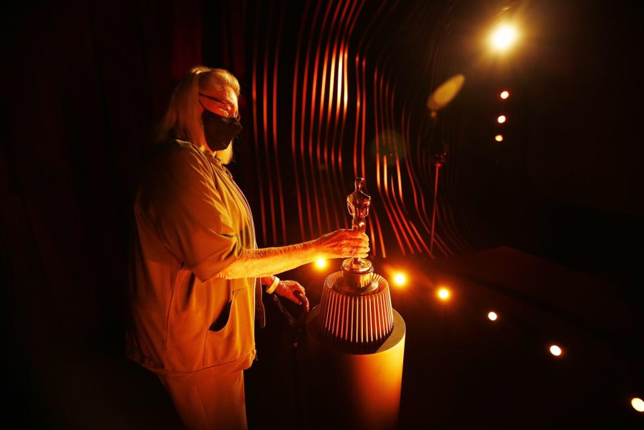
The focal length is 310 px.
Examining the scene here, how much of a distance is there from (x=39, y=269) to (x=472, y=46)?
4.45m

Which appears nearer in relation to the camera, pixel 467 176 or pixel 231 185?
pixel 231 185

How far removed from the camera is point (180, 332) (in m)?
1.23

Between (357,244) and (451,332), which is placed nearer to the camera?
(357,244)

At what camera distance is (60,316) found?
203 cm

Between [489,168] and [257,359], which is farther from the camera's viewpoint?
[489,168]

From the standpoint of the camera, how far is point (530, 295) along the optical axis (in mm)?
2299

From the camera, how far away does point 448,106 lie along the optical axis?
13.0ft

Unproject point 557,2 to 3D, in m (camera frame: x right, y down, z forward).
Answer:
(2.82, -2.54, 3.76)

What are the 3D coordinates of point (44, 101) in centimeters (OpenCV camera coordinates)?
(-149, -61, 169)

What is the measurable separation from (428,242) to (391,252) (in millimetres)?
463

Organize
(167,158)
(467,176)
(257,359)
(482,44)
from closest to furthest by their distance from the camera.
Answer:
(167,158) → (257,359) → (482,44) → (467,176)

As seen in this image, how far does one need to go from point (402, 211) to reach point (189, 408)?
2514 millimetres

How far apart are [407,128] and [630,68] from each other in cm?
250

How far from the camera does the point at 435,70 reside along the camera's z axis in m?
3.56

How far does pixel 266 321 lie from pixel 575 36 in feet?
15.6

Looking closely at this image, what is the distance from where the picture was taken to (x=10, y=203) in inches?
66.9

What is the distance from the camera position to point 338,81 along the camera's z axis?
2637 mm

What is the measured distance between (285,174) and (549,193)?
12.5 feet

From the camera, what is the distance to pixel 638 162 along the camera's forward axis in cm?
349

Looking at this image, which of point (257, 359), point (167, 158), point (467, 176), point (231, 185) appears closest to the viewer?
point (167, 158)

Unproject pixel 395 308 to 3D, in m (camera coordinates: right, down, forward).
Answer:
(0.58, 0.73, 2.46)

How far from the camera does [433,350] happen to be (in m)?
2.38
